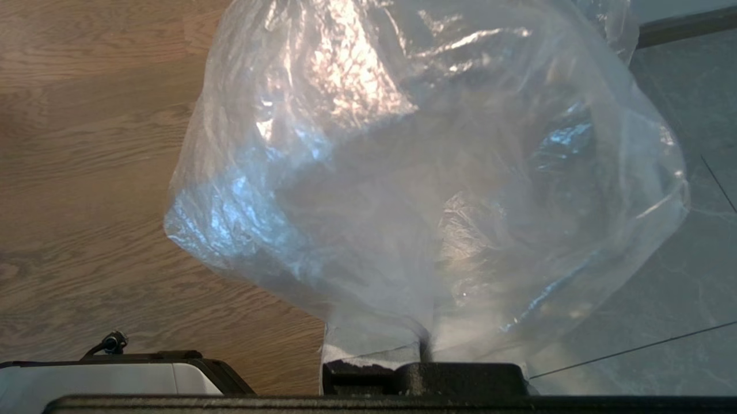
Depth of point (156, 131) from the viewer, in cm? No need to be exact. Format: JSON
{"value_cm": 83}
how far is it point (156, 131) to point (182, 90)
Measure in cm. No need to be exact. Format: JSON
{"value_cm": 12}
please estimate depth for point (142, 23)
Measure in cm. No need to be exact. Format: JSON
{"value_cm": 94}
